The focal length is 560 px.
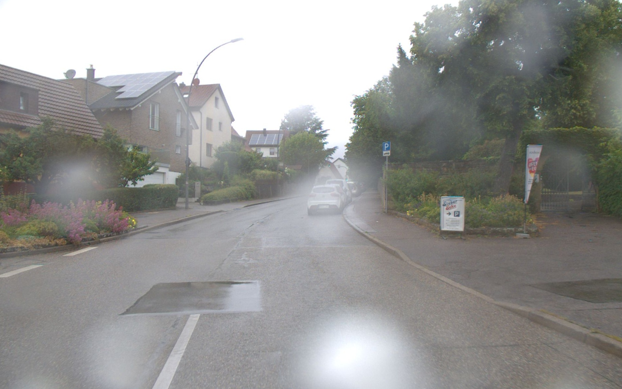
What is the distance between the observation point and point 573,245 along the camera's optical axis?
41.7 feet

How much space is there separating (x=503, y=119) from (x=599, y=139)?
627 cm

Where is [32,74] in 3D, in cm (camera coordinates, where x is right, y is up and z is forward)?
(-1630, 669, 3283)

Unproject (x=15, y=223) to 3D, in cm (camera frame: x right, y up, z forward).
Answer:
(-732, -68, 1396)

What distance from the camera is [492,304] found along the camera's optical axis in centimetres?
729

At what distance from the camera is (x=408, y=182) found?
76.8ft

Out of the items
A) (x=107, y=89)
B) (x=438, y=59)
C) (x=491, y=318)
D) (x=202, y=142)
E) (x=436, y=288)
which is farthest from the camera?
(x=202, y=142)

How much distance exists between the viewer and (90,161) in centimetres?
2901

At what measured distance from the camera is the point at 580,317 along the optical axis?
6.08 m

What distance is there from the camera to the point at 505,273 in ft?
30.6

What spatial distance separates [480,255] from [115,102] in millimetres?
37930

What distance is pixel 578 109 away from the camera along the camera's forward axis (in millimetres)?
32704

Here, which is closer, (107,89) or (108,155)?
(108,155)

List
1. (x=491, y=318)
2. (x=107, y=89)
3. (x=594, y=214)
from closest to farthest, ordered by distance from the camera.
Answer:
(x=491, y=318)
(x=594, y=214)
(x=107, y=89)

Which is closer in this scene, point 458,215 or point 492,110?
point 458,215

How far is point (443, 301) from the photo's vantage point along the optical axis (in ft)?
24.5

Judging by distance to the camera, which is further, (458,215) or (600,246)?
(458,215)

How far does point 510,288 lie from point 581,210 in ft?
58.7

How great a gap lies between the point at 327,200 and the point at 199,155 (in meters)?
35.6

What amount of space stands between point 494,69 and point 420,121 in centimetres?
786

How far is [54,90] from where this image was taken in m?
33.6

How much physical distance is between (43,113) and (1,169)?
8.34 meters

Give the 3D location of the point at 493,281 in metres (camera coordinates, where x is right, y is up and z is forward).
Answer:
(2.82, -1.29, 8.69)
